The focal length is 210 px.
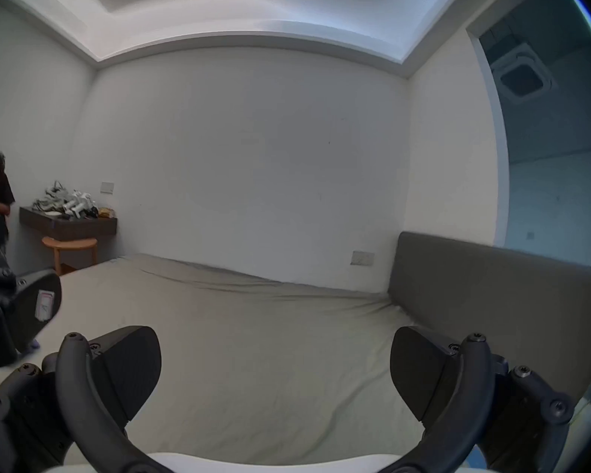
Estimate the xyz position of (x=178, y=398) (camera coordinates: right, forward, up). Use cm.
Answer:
(-28.5, 38.1, -42.1)

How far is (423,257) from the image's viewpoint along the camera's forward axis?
1.132 meters

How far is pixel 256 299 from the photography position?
1118mm

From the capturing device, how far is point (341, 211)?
1.472 meters

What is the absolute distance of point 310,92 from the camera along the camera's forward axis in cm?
136.7

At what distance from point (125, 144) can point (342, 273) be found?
209.2 cm

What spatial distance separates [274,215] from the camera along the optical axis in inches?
57.08

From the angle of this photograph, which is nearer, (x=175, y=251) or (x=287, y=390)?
(x=287, y=390)

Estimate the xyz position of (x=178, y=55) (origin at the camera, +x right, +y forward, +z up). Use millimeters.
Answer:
(-1021, 1238, 1642)

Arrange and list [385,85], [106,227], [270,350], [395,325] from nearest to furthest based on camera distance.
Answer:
[270,350], [395,325], [106,227], [385,85]

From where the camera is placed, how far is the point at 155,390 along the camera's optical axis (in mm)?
376

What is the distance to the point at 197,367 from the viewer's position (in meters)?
0.519

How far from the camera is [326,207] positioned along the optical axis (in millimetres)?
1464

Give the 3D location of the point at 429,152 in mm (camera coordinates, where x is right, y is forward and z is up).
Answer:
(938, 1213, 563)

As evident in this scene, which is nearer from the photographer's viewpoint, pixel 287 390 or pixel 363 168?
pixel 287 390

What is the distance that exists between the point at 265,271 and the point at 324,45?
1.830 meters

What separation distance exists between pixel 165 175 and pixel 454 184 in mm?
1947

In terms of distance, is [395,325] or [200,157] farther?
[200,157]

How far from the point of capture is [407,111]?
141.5cm

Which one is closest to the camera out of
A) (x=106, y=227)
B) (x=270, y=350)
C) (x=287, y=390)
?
(x=287, y=390)

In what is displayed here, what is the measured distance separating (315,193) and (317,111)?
624 millimetres

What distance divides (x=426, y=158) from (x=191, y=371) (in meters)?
1.713

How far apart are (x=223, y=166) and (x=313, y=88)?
0.914 m
